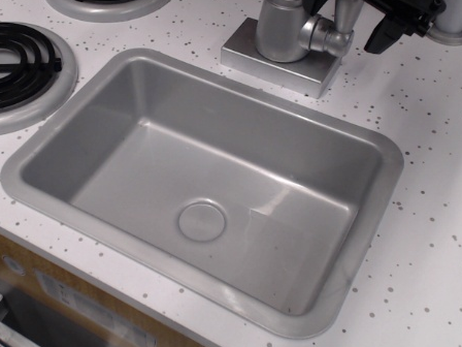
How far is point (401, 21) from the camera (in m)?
0.404
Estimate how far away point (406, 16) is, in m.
0.404
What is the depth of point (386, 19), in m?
0.409
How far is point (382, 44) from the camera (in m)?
0.432
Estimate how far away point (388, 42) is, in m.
0.426
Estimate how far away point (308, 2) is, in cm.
45.1
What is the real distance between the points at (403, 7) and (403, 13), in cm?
0.4
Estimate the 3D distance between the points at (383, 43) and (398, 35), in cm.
1.7
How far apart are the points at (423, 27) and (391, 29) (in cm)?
2.0
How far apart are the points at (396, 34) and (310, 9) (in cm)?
6.9
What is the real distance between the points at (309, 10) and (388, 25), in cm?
6.6
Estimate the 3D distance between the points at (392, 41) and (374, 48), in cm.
1.8
